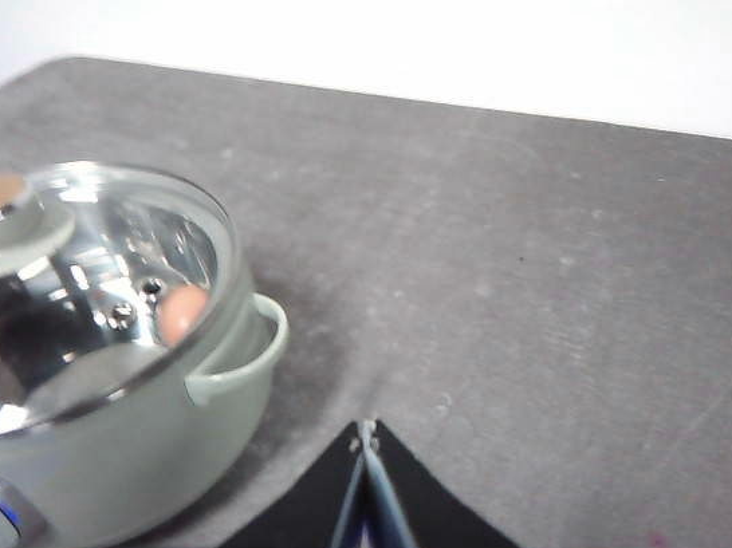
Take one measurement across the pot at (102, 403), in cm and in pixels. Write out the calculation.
Physical span ≈ 24.7 cm
Edges: (107, 165), (107, 543)
Span in the image = 543 - 165 = 378 px
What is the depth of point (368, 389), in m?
0.458
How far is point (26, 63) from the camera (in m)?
0.988
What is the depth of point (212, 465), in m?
0.365
